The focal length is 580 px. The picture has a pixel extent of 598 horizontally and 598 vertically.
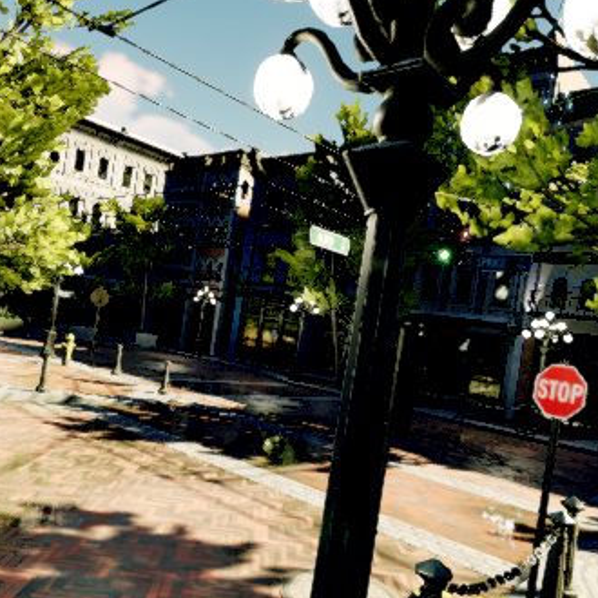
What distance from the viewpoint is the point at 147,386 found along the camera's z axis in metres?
16.0

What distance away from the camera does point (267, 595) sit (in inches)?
177

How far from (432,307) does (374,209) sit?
2324cm

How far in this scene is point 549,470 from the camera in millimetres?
4715

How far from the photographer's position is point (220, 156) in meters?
35.7

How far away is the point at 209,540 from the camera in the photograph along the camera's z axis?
5.47m

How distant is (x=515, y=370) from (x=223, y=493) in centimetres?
1682

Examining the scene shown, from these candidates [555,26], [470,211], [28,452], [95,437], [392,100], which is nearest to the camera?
[392,100]

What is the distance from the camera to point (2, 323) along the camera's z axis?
26.6 m

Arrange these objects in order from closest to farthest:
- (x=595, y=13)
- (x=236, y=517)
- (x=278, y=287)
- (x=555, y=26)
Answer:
(x=595, y=13) < (x=555, y=26) < (x=236, y=517) < (x=278, y=287)

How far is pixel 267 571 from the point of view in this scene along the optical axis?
4943 millimetres

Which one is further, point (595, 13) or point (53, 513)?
point (53, 513)

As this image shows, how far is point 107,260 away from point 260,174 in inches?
366

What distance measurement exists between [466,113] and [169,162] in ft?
126

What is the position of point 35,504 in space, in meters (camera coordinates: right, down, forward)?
(-2.67, 2.11, 5.82)

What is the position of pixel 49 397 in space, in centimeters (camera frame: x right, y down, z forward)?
(-504, 205, 1178)

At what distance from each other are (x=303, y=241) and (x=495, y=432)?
9.99 m

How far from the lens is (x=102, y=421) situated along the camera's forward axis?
10540mm

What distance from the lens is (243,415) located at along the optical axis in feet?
44.2

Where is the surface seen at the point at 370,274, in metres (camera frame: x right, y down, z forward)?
(0.24, -0.07, 1.95)

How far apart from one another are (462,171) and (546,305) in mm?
17289

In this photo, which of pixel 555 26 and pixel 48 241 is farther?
pixel 48 241

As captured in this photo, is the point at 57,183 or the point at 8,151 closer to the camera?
the point at 8,151
